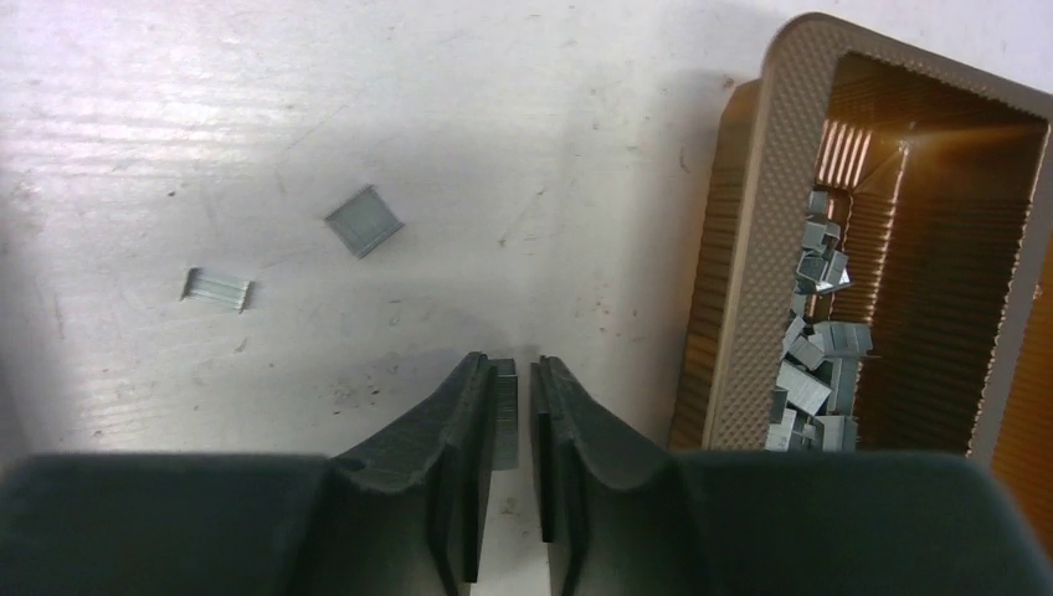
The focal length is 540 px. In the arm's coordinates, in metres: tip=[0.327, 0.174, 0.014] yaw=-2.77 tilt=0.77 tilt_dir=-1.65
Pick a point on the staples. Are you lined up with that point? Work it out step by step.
Staples: pixel (815, 361)
Going straight down, the gripper lands at: (508, 360)
Error right in the image ≈ 0.113 m
Error up in the image ≈ -0.012 m
Image right, in the arm's axes = (cos(yaw), sin(yaw)) = (cos(-2.77), sin(-2.77)) = (-0.932, -0.363)
Image up, in the arm's axes = (-sin(yaw), cos(yaw)) = (0.363, -0.932)
Move = error right × image right + error up × image up = 0.113 × (-0.932, -0.363) + (-0.012) × (0.363, -0.932) = (-0.110, -0.030) m
Target = tip + move = (0.327, 0.174) + (-0.110, -0.030) = (0.217, 0.144) m
Distance to move = √((-0.110)² + (-0.030)²) = 0.114 m
Lined up (within 0.02 m)? 0.114 ≥ 0.02, so no
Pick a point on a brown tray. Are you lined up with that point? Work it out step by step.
Brown tray: pixel (745, 250)
Going straight down, the gripper lands at: (508, 360)
Error right in the image ≈ 0.042 m
Error up in the image ≈ 0.033 m
Image right, in the arm's axes = (cos(yaw), sin(yaw)) = (cos(-2.77), sin(-2.77)) = (-0.932, -0.363)
Image up, in the arm's axes = (-sin(yaw), cos(yaw)) = (0.363, -0.932)
Move = error right × image right + error up × image up = 0.042 × (-0.932, -0.363) + 0.033 × (0.363, -0.932) = (-0.027, -0.046) m
Target = tip + move = (0.327, 0.174) + (-0.027, -0.046) = (0.300, 0.128) m
Distance to move = √((-0.027)² + (-0.046)²) = 0.053 m
Lined up (within 0.02 m)? 0.053 ≥ 0.02, so no
